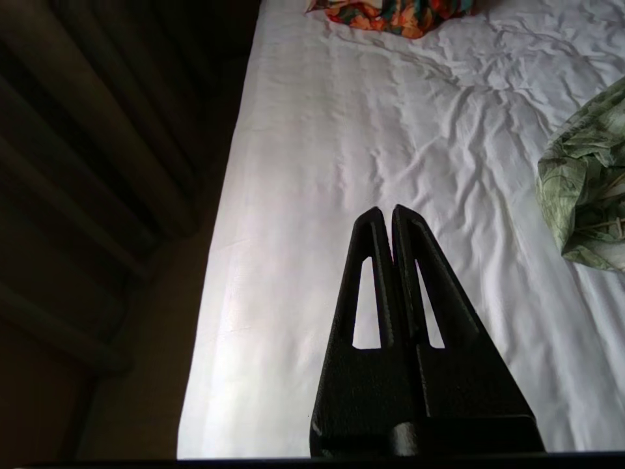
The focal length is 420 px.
Distance of the surface at (163, 249) from the lens?
Answer: In this image, the depth of the surface at (163, 249) is roughly 140.4 cm.
So how far away from us is the surface at (148, 132) in this picture?
Answer: The photo places the surface at (148, 132) at a depth of 134.1 cm.
In this picture, how far from the camera is the surface at (508, 335)?
Answer: The surface at (508, 335) has a depth from the camera of 49.9 cm.
Tell me how far into the scene the surface at (102, 326) sits, measured from the camera.
Answer: In camera coordinates, the surface at (102, 326) has a depth of 109.5 cm.
Is the surface at (102, 287) less than 200 cm out from the lens? Return a boolean.
Answer: True
How far is the surface at (334, 85) from me, looking through this camera?
Answer: The surface at (334, 85) is at a depth of 90.8 cm.
Now find how far the surface at (334, 85) is from the surface at (102, 287).
Answer: The distance from the surface at (102, 287) to the surface at (334, 85) is 75.5 cm.
